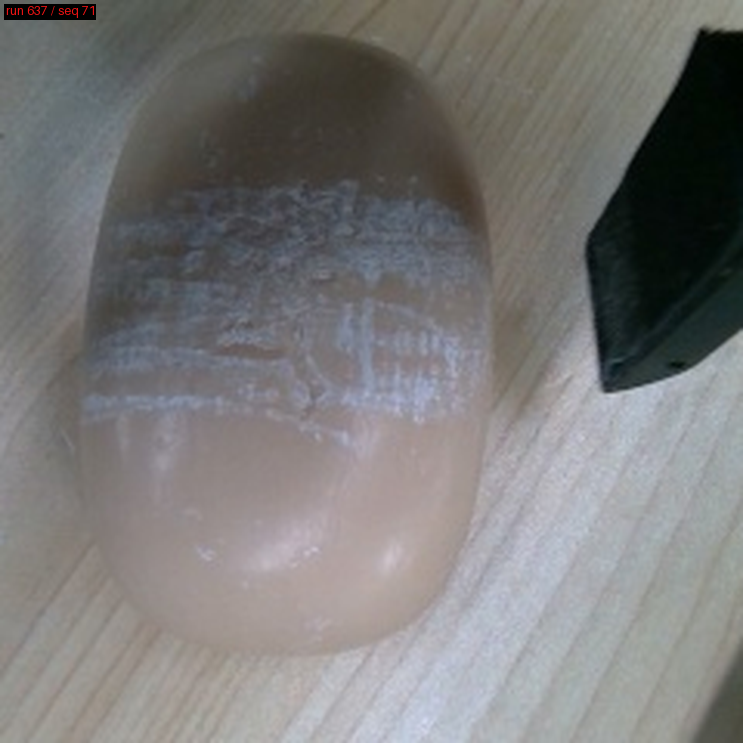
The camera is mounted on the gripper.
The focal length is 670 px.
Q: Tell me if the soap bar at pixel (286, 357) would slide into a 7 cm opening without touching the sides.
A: yes
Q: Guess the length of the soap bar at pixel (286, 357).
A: 7.7 cm
